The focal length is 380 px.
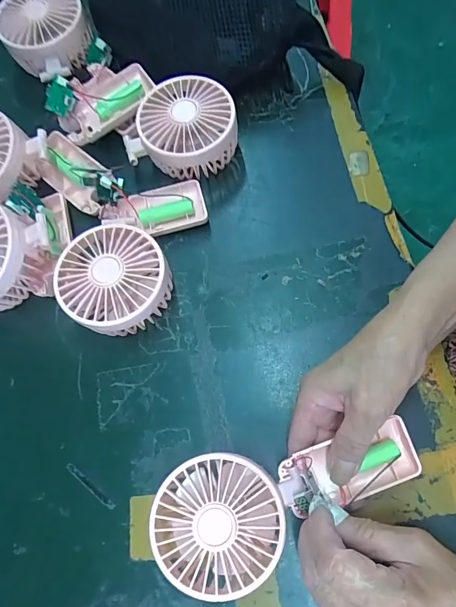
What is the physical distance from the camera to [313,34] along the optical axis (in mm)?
380

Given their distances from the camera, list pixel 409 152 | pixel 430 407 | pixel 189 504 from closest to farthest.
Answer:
pixel 189 504 → pixel 430 407 → pixel 409 152

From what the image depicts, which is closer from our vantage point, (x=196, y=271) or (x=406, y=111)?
(x=196, y=271)

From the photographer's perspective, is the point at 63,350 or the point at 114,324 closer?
the point at 114,324

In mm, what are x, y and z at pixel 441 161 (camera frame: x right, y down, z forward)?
(747, -488, 1346)

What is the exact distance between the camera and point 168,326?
336mm

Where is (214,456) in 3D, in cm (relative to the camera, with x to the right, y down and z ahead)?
(-0.9, 10.1, 24.5)

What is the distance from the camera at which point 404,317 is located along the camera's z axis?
23.2 centimetres

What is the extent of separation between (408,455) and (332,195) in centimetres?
23.9

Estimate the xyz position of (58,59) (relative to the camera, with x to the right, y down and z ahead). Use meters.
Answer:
(-0.165, -0.238, 0.433)

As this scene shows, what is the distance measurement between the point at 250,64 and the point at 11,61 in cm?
26.5

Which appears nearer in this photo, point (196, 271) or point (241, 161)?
point (196, 271)

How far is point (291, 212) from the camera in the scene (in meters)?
0.366

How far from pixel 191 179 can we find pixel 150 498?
10.90 inches

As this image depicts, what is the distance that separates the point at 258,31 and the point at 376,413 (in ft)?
1.143

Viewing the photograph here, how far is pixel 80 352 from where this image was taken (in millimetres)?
339

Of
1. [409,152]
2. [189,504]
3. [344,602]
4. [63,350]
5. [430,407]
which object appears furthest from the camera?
[409,152]

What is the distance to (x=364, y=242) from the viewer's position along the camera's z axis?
340 mm

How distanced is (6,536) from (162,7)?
17.99 inches

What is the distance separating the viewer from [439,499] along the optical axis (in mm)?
251

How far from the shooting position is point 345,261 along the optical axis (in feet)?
1.102

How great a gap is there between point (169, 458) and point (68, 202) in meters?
0.252

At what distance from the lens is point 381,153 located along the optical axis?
1.352 m
